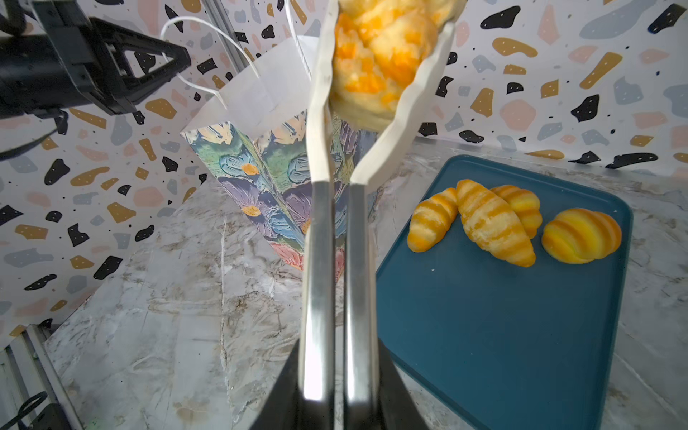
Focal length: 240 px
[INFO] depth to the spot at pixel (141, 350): 41 centimeters
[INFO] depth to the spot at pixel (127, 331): 44 centimeters
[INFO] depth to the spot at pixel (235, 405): 33 centimeters
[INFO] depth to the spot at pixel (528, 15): 35 centimeters
